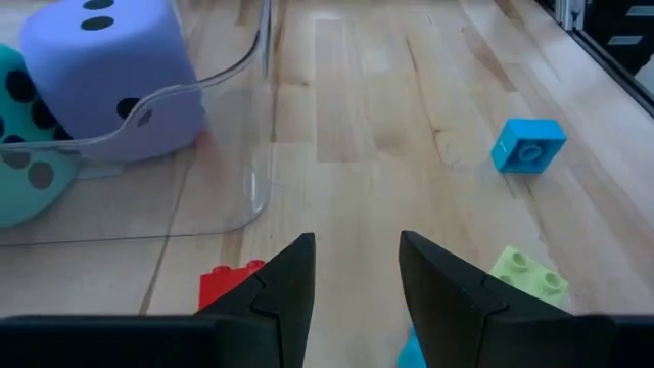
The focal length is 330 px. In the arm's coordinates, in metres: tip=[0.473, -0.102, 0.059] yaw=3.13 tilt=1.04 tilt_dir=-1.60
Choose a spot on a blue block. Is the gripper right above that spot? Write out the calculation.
Blue block: pixel (532, 137)
Going straight down, the gripper lands at: (347, 318)
Offset right in the picture ≈ 0.119 m
Offset up in the picture ≈ 0.100 m
Picture right, in the arm's axes = (cos(yaw), sin(yaw)) = (cos(3.13), sin(3.13)) = (-1.000, 0.012)
Picture up, in the arm's axes = (-sin(yaw), cos(yaw)) = (-0.012, -1.000)
Move = offset right × picture right + offset up × picture up = 0.119 × (-1.000, 0.012) + 0.100 × (-0.012, -1.000) = (-0.120, -0.099) m
New position = tip + move = (0.473, -0.102) + (-0.120, -0.099) = (0.353, -0.201) m
Length of the move = √((-0.120)² + (-0.099)²) = 0.156 m
Lined up (within 0.02 m)? 0.156 ≥ 0.02, so no
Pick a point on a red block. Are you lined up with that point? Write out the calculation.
Red block: pixel (226, 277)
Going straight down, the gripper lands at: (347, 318)
Offset right in the picture ≈ -0.055 m
Offset up in the picture ≈ 0.008 m
Picture right, in the arm's axes = (cos(yaw), sin(yaw)) = (cos(3.13), sin(3.13)) = (-1.000, 0.012)
Picture up, in the arm's axes = (-sin(yaw), cos(yaw)) = (-0.012, -1.000)
Move = offset right × picture right + offset up × picture up = -0.055 × (-1.000, 0.012) + 0.008 × (-0.012, -1.000) = (0.055, -0.009) m
New position = tip + move = (0.473, -0.102) + (0.055, -0.009) = (0.528, -0.111) m
Length of the move = √(0.055² + (-0.009)²) = 0.056 m
Lined up (within 0.02 m)? 0.056 ≥ 0.02, so no
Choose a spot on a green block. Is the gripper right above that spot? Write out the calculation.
Green block: pixel (516, 270)
Going straight down, the gripper lands at: (347, 318)
Offset right in the picture ≈ 0.083 m
Offset up in the picture ≈ 0.016 m
Picture right, in the arm's axes = (cos(yaw), sin(yaw)) = (cos(3.13), sin(3.13)) = (-1.000, 0.012)
Picture up, in the arm's axes = (-sin(yaw), cos(yaw)) = (-0.012, -1.000)
Move = offset right × picture right + offset up × picture up = 0.083 × (-1.000, 0.012) + 0.016 × (-0.012, -1.000) = (-0.083, -0.015) m
New position = tip + move = (0.473, -0.102) + (-0.083, -0.015) = (0.390, -0.117) m
Length of the move = √((-0.083)² + (-0.015)²) = 0.084 m
Lined up (within 0.02 m)? 0.084 ≥ 0.02, so no
